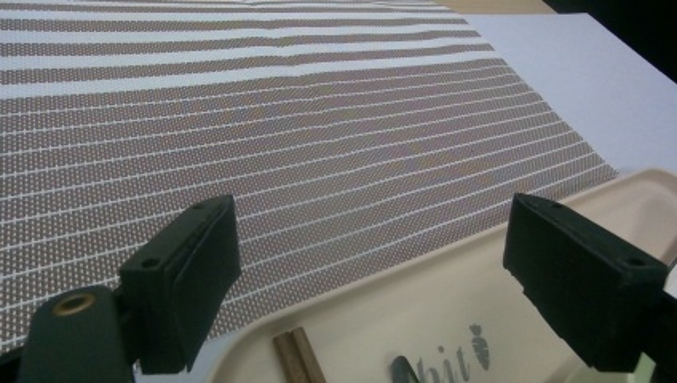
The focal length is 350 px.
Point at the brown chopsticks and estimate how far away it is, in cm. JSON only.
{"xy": [297, 358], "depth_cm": 13.8}
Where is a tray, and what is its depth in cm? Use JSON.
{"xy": [399, 318], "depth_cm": 16.4}
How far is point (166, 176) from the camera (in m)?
0.178
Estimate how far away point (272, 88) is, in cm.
23.4
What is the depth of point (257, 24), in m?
0.272
